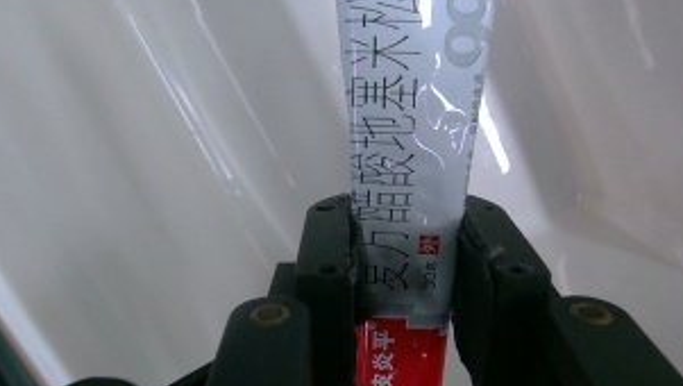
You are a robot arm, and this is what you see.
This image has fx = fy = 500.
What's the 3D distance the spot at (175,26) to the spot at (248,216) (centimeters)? Around 9.3 centimeters, point to point.
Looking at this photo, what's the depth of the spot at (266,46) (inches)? Looks like 8.9 inches.
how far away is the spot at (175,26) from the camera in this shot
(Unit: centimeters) Depth: 22.9 centimeters.
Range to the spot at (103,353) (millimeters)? About 249 millimeters from the camera.
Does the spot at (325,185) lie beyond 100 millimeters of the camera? yes
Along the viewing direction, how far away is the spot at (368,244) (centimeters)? 9.3 centimeters, roughly.
